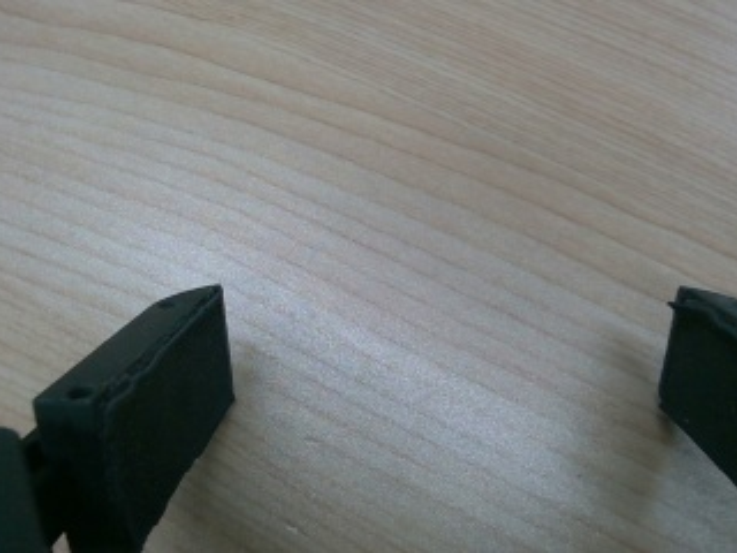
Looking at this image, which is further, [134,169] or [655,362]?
[134,169]

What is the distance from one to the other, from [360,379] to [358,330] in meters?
0.011

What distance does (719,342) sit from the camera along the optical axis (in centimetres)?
7.0

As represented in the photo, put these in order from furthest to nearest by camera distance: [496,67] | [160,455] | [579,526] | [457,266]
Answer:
[496,67]
[457,266]
[579,526]
[160,455]

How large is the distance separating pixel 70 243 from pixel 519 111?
0.116m

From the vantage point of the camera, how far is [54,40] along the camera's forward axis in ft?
0.473

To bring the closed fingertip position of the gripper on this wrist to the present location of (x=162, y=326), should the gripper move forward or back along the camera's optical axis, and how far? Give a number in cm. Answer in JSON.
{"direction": "back", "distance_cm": 3.8}

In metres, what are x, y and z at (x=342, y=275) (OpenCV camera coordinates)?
(-0.006, 0.000, 0.116)

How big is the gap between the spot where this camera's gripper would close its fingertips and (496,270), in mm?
16

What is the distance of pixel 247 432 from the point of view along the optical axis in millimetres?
103

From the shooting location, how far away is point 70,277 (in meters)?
0.118

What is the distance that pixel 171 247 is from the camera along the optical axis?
12.0 centimetres

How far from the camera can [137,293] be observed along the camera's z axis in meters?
0.115

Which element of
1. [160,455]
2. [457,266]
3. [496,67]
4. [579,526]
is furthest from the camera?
[496,67]

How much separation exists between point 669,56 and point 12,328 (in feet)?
0.594

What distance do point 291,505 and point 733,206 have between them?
0.125 m

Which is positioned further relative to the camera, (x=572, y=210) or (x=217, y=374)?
(x=572, y=210)

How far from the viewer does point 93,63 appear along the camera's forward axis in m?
0.141

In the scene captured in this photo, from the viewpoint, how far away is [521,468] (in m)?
0.098

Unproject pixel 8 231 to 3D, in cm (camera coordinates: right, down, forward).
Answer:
(-8.4, -1.1, 12.3)

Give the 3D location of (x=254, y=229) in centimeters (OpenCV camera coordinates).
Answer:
(-2.7, -1.1, 12.1)

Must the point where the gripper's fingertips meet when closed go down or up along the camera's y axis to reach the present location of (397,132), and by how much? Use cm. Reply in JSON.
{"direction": "up", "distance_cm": 4.4}

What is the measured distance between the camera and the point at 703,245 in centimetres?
11.5

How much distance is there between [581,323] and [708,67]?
0.089m

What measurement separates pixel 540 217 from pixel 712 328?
0.054 meters

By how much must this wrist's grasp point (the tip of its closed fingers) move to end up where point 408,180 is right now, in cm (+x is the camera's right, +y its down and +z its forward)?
(-0.6, -3.0, 1.3)

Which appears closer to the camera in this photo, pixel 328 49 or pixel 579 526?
pixel 579 526
